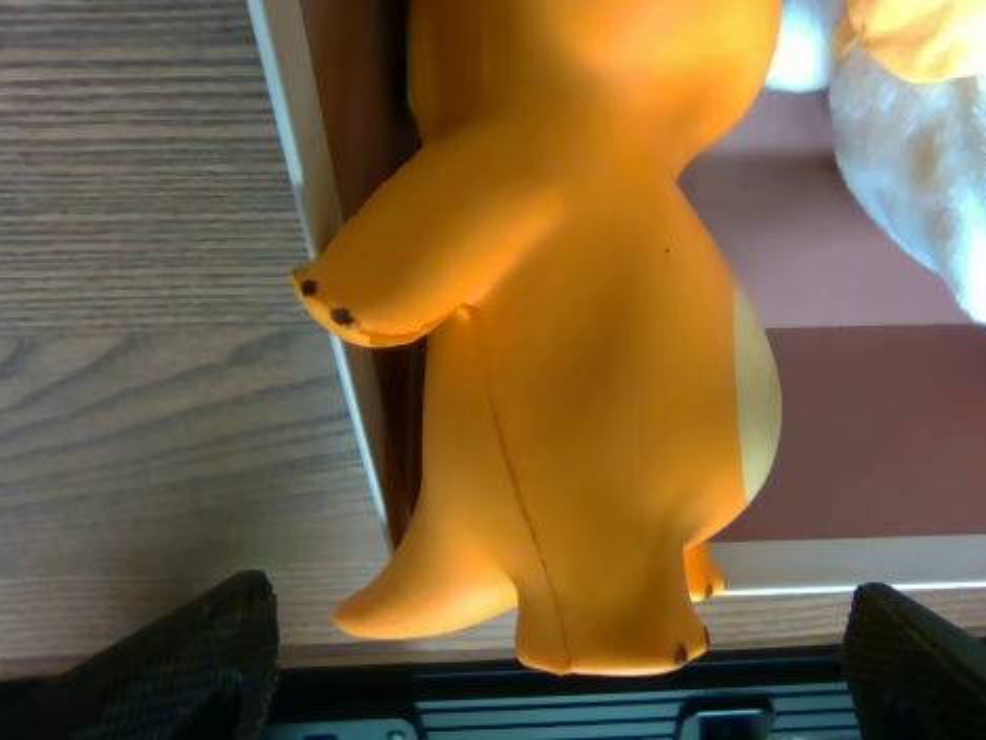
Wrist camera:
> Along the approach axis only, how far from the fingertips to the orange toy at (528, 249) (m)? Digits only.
0.021
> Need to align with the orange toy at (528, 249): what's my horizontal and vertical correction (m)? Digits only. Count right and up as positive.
[-0.004, 0.045]
